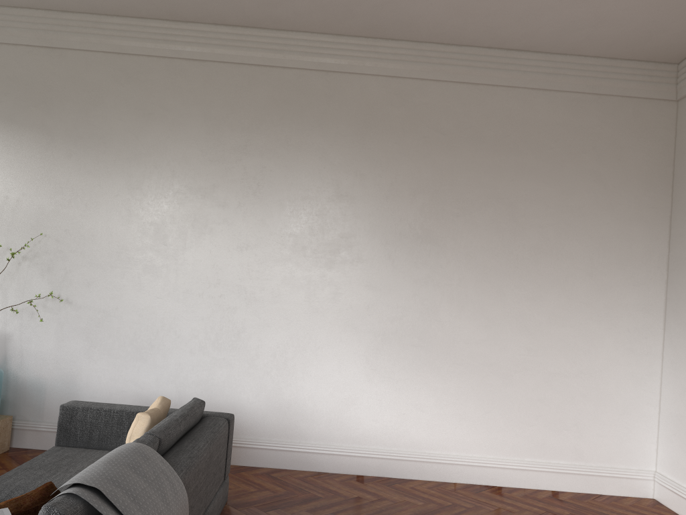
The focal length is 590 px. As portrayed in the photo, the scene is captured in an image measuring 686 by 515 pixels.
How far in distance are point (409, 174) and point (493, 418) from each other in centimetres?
236

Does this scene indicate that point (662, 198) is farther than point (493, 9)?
Yes

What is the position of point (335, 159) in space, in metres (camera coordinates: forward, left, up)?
(5.48, 0.06, 1.02)

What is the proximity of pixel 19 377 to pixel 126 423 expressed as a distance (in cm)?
176

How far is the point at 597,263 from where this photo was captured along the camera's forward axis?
5470 mm

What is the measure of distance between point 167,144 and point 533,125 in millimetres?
3395

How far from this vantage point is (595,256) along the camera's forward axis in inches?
215

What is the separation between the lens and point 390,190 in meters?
5.48

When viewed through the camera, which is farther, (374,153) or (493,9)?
(374,153)

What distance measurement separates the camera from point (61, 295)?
5402 mm

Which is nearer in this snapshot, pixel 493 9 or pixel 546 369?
pixel 493 9

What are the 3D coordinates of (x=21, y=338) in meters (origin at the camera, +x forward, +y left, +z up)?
(5.38, 2.92, -0.62)

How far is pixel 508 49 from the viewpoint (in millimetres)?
5518

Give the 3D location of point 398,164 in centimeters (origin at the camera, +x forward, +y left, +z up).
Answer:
(549, -52, 98)

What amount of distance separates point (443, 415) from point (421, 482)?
0.62 m

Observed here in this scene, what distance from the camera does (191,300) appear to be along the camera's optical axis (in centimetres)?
541

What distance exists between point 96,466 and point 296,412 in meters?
3.00

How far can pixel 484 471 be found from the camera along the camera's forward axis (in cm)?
537

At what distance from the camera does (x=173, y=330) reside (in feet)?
17.7

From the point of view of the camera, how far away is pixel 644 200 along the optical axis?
550cm

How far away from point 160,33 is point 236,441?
12.5 ft
